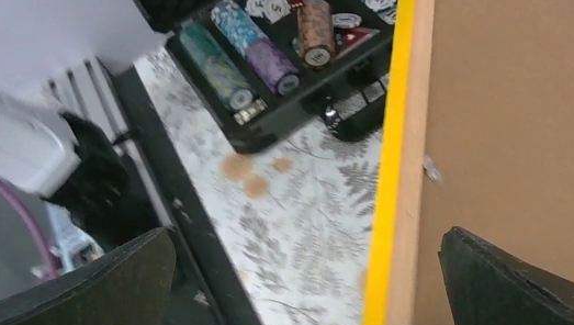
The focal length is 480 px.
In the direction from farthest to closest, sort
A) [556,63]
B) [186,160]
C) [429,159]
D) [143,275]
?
[186,160] > [556,63] > [429,159] > [143,275]

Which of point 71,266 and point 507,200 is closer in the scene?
point 507,200

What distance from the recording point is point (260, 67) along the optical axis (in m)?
0.539

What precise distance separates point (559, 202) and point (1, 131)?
399mm

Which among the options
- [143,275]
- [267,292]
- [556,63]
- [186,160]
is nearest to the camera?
[143,275]

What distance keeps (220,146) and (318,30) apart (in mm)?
178

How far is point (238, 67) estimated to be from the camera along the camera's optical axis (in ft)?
1.865

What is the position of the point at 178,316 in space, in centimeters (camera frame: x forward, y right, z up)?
(47.4, -10.8, -15.4)

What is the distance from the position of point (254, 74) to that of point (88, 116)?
257 mm

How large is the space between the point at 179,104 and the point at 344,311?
347 mm

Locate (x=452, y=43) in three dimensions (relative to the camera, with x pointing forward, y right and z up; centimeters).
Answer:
(29.4, 10.4, 7.4)

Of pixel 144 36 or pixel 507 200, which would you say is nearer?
pixel 507 200

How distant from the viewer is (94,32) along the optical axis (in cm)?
70.5

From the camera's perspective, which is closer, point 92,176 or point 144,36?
point 92,176

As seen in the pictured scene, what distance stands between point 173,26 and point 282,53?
0.573 feet

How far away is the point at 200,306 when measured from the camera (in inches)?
18.65

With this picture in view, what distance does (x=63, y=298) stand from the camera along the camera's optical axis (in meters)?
0.089

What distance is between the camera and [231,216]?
52.0 centimetres

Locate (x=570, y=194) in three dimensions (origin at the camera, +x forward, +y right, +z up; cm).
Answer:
(30.2, 18.7, -2.1)

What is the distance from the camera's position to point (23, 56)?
68.1 cm

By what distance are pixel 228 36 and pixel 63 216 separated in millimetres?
296

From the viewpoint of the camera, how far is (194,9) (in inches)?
24.93

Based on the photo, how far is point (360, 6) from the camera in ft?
1.874
